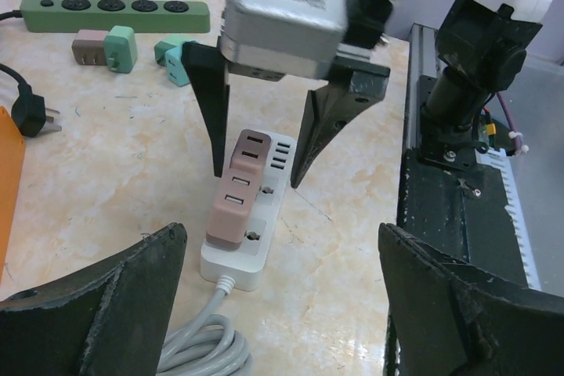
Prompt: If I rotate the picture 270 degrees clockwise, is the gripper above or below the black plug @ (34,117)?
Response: Above

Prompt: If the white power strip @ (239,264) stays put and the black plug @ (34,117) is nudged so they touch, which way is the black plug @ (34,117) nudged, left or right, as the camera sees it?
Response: Right

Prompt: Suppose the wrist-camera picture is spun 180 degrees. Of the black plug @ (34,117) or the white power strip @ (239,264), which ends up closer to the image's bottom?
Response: The black plug

